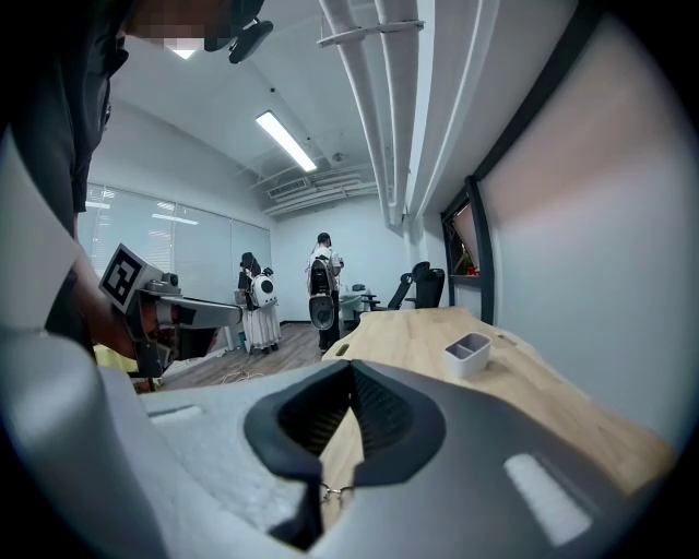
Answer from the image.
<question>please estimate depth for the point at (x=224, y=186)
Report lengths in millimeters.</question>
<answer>Maybe 2413 millimeters.</answer>
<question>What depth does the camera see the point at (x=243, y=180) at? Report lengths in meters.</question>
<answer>The point at (x=243, y=180) sits about 2.839 meters away.</answer>
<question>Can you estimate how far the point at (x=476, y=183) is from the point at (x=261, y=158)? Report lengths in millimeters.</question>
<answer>Somewhere around 3393 millimeters.</answer>
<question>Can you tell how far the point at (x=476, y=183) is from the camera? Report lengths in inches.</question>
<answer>44.2 inches from the camera.</answer>
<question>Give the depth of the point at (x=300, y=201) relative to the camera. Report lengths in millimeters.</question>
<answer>3322 millimeters.</answer>
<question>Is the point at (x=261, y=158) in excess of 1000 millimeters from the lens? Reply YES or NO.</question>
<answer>YES</answer>
